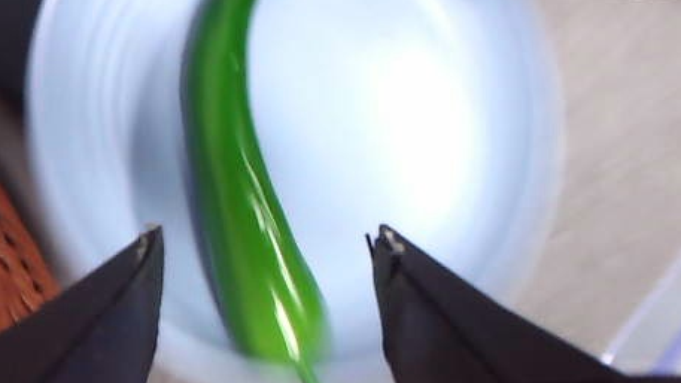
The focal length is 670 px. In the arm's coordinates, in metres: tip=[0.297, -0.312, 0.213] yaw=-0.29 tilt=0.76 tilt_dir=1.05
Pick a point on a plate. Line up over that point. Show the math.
Plate: pixel (403, 93)
Going straight down, the gripper lands at: (183, 325)
Offset right in the image ~ 0.102 m
Offset up in the image ~ 0.110 m
Image right, in the arm's axes = (cos(yaw), sin(yaw)) = (cos(-0.29), sin(-0.29)) = (0.958, -0.286)
Image up, in the arm's axes = (-sin(yaw), cos(yaw)) = (0.286, 0.958)
Move = offset right * image right + offset up * image up = 0.102 * (0.958, -0.286) + 0.110 * (0.286, 0.958) = (0.129, 0.076) m
Target = tip + move = (0.297, -0.312) + (0.129, 0.076) = (0.426, -0.236) m
Distance to move = sqrt(0.129**2 + 0.076**2) = 0.150 m
Lined up already (within 0.02 m)? 0.150 >= 0.02, so no
